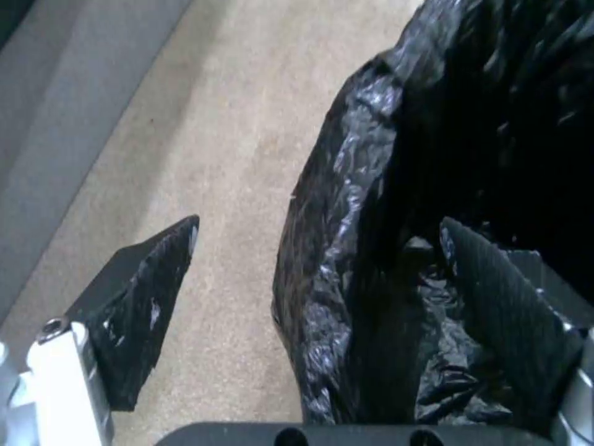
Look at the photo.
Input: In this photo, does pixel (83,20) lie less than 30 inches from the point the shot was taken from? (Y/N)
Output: Y
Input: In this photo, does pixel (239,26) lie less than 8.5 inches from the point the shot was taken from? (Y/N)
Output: N
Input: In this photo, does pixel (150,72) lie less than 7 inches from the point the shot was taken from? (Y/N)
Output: N
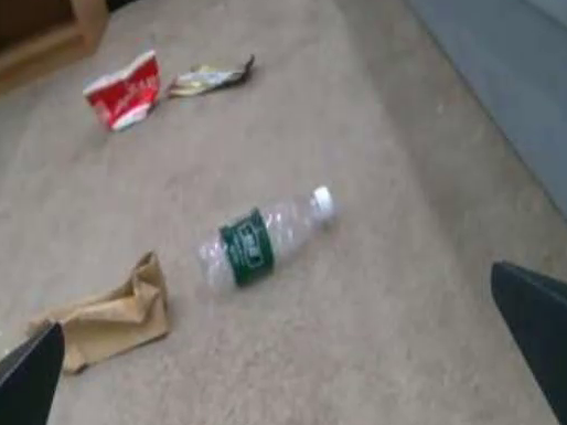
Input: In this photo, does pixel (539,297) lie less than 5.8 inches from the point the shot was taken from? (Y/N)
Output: Y
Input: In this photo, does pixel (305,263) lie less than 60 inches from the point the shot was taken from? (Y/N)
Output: Y
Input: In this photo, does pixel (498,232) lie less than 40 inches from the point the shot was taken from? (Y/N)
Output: Y
